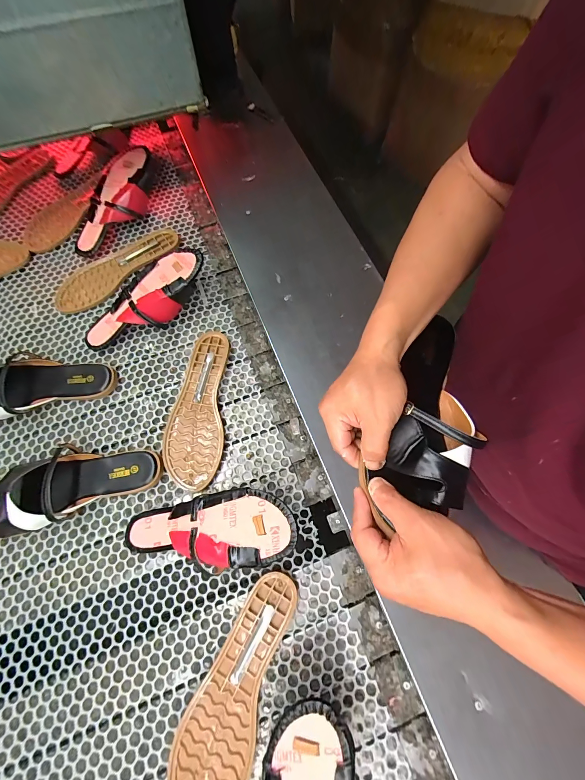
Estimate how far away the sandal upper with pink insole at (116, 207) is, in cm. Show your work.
Opposite edges: (124, 152), (90, 256)
Physical span ≈ 22.2 cm
Span in pixels = sqrt((124 - 90)^2 + (256 - 152)^2) = 109 px
Focal length ≈ 310 px
Distance = focal length * physical span / span in pixels = 310 * 22.2 / 109 = 63.1 cm
